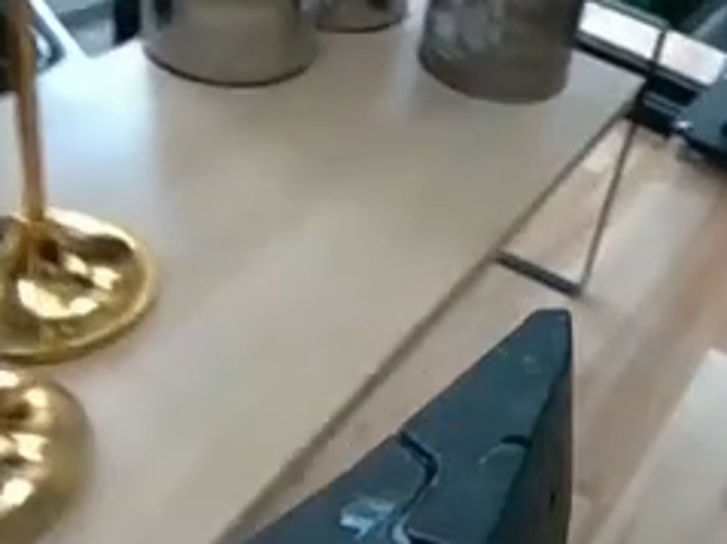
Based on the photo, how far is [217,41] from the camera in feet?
1.438

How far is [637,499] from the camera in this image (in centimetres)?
48.2

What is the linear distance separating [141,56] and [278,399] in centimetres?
21.1

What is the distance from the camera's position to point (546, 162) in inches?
17.15

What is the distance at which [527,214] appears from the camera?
409mm

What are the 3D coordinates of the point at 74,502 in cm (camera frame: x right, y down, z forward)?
(-7.3, 6.0, 28.6)

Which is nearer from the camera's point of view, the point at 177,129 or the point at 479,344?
the point at 177,129

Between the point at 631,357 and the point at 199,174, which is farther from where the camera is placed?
the point at 631,357

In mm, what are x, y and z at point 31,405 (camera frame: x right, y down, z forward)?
(-88, 36, 299)

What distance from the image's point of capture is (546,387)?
0.083 metres

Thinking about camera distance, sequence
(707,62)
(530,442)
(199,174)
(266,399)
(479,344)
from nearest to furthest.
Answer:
(530,442) < (266,399) < (199,174) < (479,344) < (707,62)

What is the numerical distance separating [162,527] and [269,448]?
37 millimetres

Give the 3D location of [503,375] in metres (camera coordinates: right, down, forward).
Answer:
(0.012, 0.009, 0.086)

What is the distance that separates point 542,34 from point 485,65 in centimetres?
3.1

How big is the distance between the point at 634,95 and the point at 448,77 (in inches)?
3.99

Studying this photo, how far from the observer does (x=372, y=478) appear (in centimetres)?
6.9

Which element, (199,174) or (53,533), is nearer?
(53,533)

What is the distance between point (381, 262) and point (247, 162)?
0.078 meters

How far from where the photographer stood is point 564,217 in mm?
647

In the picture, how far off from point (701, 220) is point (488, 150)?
11.53 inches

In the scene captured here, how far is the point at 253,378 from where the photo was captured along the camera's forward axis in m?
0.326

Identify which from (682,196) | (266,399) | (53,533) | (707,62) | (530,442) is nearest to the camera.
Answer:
(530,442)

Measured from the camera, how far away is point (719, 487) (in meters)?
0.492
